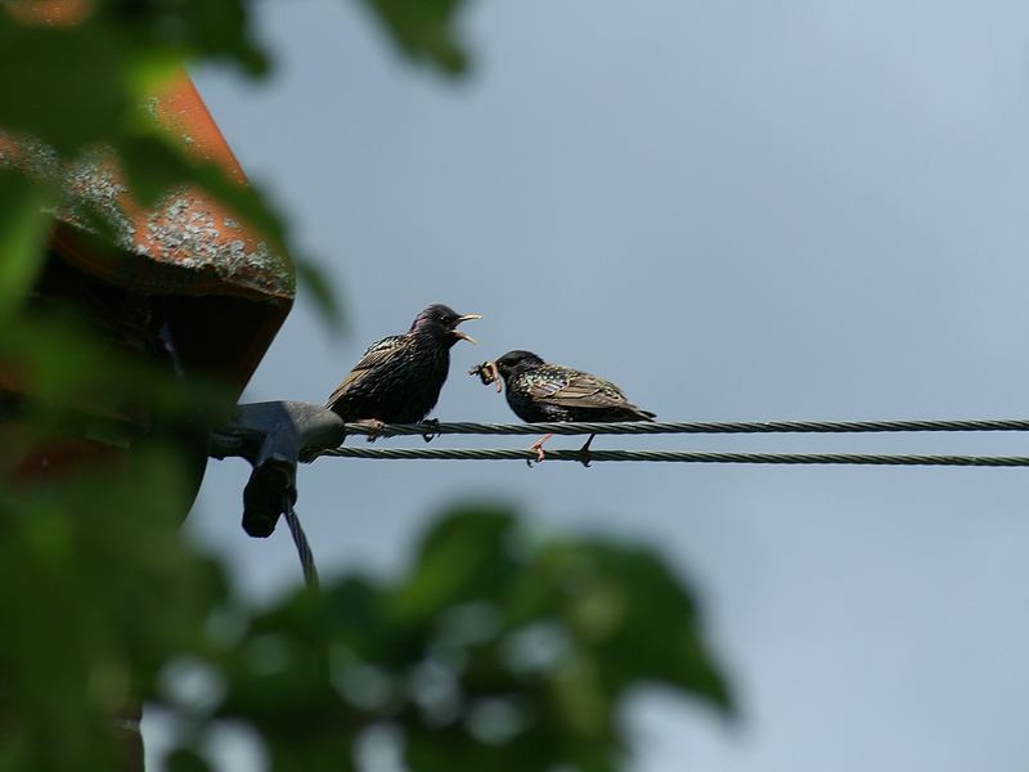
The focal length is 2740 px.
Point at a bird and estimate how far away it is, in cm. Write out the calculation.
Location: (557, 394)
Endpoints: (472, 371), (652, 420)
Span in the image = √((652 - 472)² + (420 - 371)²) = 187 px
True span ≈ 21.0 cm
Depth = focal length × true span / span in the image = 2740 × 21.0 / 187 = 307.7 cm
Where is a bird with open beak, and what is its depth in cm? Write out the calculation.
Location: (401, 371)
Endpoints: (344, 420), (477, 314)
Span in the image = √((477 - 344)² + (420 - 314)²) = 170 px
True span ≈ 18.6 cm
Depth = focal length × true span / span in the image = 2740 × 18.6 / 170 = 299.8 cm
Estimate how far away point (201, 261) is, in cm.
158.3
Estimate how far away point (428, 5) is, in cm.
124.0
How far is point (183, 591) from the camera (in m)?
1.224
